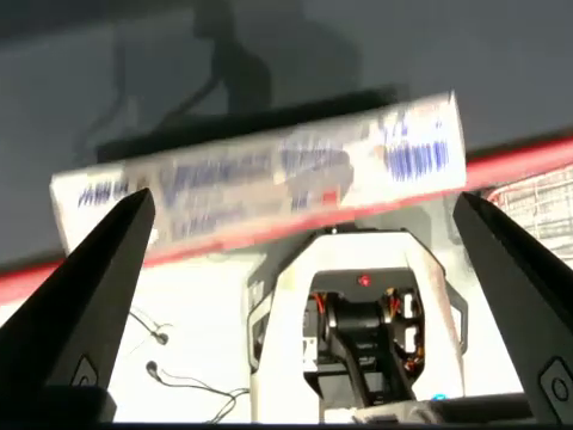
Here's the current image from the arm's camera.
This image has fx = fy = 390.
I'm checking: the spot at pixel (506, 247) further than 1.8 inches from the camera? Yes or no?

yes

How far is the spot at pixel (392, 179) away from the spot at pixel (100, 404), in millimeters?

approx. 156 millimeters

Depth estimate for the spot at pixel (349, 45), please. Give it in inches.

approx. 9.5 inches

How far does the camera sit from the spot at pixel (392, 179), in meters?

approx. 0.186 meters

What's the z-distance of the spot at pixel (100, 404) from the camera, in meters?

approx. 0.062 meters

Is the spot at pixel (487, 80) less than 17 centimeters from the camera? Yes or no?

no

